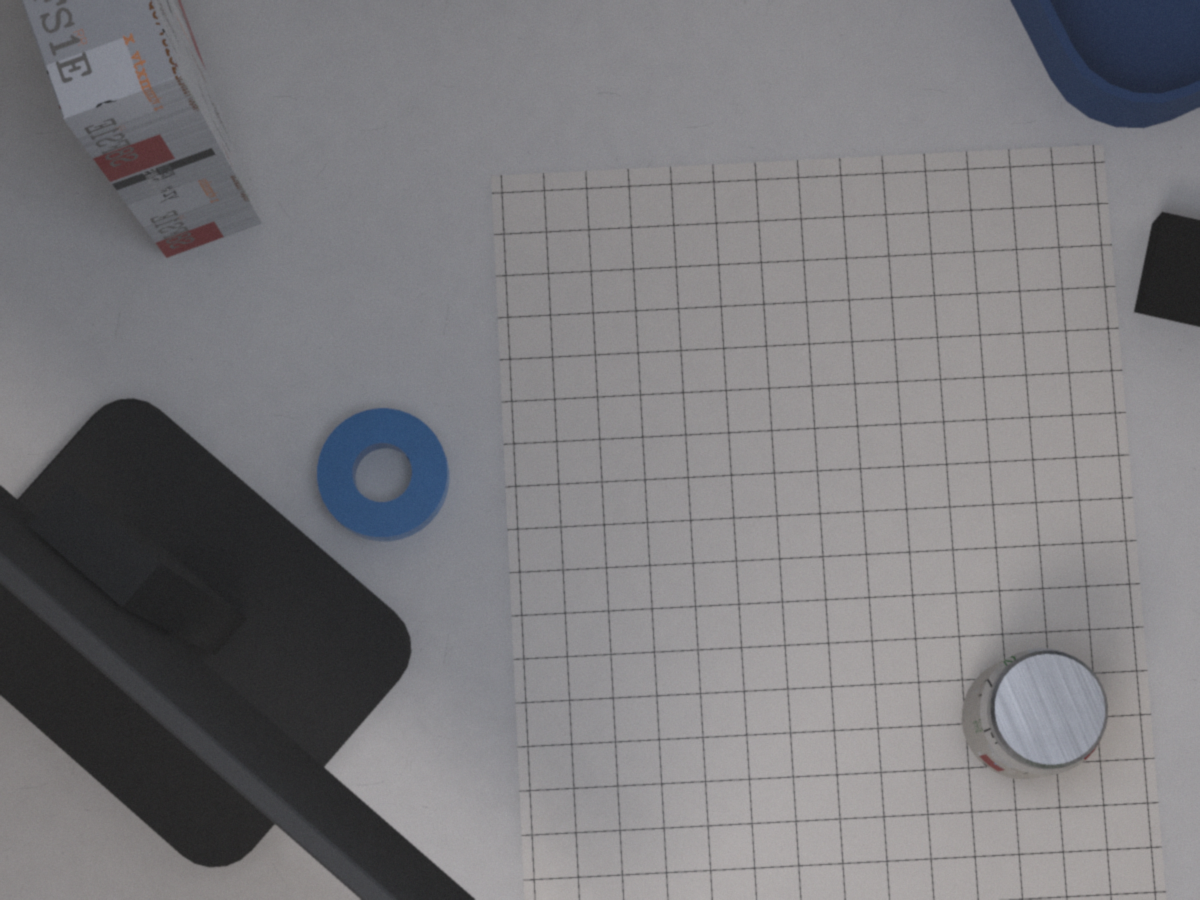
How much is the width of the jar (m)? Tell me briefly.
It measures about 0.06 m.
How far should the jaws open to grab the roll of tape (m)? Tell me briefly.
0.07 m
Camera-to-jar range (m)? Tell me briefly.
Approximately 1.30 m.
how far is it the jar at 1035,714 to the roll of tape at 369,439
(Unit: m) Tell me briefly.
That's roughly 0.38 m.
